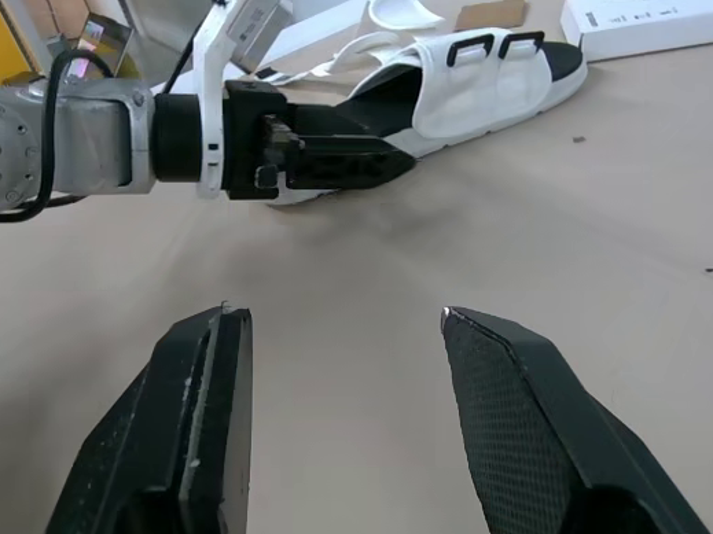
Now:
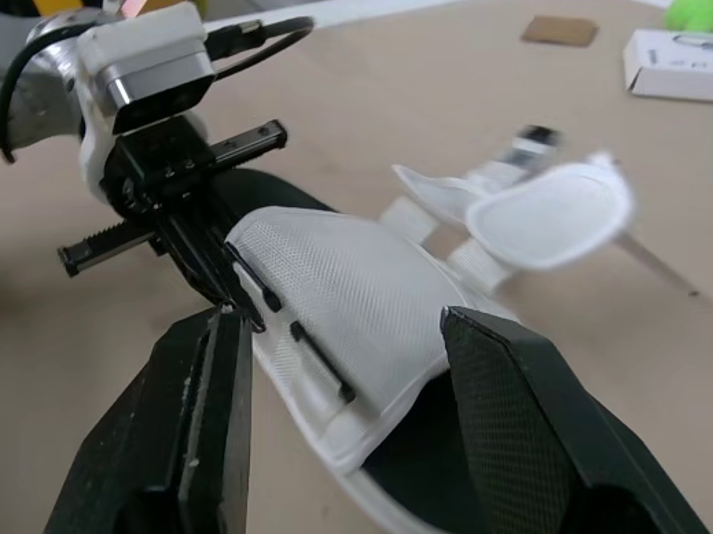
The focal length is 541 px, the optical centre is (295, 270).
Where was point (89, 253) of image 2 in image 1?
moved
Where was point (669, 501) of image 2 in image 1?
on the gripper
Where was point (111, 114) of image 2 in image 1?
moved
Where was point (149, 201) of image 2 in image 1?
moved
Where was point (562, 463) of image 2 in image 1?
on the gripper
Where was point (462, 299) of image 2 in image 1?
hidden
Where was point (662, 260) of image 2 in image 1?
[666, 234]
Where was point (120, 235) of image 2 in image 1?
moved
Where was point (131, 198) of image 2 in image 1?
moved
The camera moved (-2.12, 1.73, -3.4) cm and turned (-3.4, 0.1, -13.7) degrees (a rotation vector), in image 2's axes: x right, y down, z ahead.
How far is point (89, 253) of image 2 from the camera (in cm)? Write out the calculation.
Same point in image 1: it moved, so can't triangulate
Depth by eye ~ 25.5 cm
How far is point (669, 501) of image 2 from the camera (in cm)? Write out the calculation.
Same point in image 1: it moves with the camera, so can't triangulate
Depth by eye ~ 5.9 cm
